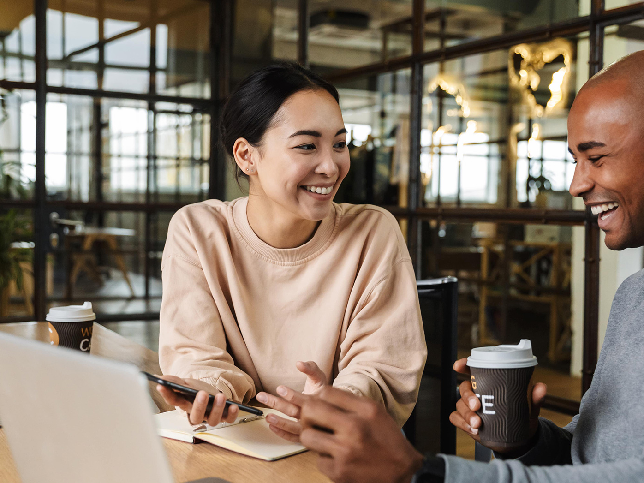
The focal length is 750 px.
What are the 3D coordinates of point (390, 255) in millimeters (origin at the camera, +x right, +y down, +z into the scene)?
(144, 30, 1568)

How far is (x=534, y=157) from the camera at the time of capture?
9.25ft

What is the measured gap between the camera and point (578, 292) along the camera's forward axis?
102 inches

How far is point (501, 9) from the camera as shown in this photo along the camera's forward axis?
2920 mm

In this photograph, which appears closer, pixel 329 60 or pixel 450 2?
pixel 450 2

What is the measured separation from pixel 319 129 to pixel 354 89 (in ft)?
7.74

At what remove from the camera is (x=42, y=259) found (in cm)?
444

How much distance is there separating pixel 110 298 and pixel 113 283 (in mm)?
93

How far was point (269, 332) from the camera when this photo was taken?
5.14 feet

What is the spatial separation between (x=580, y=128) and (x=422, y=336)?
578mm

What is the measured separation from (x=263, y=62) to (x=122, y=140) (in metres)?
0.98

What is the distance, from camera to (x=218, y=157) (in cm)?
499

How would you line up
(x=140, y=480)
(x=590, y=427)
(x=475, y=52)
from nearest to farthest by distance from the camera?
1. (x=140, y=480)
2. (x=590, y=427)
3. (x=475, y=52)

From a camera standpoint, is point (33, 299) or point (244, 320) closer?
point (244, 320)

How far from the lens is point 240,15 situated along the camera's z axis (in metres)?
4.76

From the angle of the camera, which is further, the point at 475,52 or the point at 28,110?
the point at 28,110

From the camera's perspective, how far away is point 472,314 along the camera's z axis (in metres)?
3.14

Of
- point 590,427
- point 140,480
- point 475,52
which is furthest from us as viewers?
point 475,52

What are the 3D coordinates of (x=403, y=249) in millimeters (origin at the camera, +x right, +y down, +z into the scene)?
(175, 17, 1615)

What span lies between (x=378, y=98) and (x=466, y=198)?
0.84 meters

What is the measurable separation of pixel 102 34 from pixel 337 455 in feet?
14.2

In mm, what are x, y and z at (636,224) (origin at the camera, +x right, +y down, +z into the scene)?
(439, -24, 1037)

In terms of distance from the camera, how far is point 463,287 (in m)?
3.17
